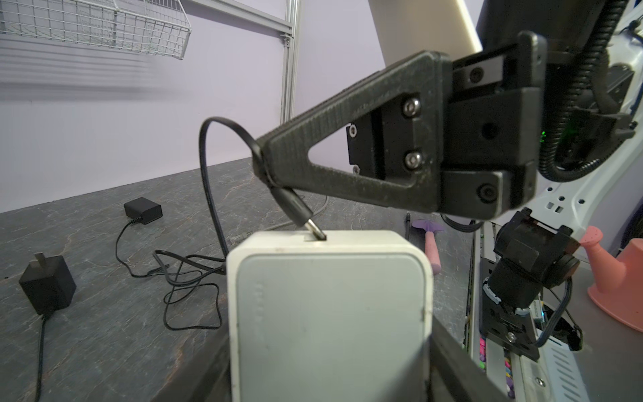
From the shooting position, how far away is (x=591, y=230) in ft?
1.260

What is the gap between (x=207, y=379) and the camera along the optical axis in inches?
2.61

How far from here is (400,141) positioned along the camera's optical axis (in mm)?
104

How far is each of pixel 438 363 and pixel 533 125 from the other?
0.089 meters

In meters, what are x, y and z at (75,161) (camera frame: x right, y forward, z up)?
(-0.503, 0.455, 0.067)

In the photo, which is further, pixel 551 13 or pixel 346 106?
pixel 551 13

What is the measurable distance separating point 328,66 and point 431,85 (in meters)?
0.772

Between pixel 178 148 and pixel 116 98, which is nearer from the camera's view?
pixel 116 98

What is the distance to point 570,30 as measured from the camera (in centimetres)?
12.3

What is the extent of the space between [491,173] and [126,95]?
26.42 inches

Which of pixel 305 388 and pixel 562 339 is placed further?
pixel 562 339

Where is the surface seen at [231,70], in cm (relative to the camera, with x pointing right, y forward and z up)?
(-27.8, 67.2, 35.1)

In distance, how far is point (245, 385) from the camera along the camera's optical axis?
0.071 meters

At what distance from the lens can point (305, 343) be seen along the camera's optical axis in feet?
0.236

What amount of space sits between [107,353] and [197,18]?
0.655 meters

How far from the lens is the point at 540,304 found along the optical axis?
15.24 inches

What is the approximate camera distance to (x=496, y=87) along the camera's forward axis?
0.310ft
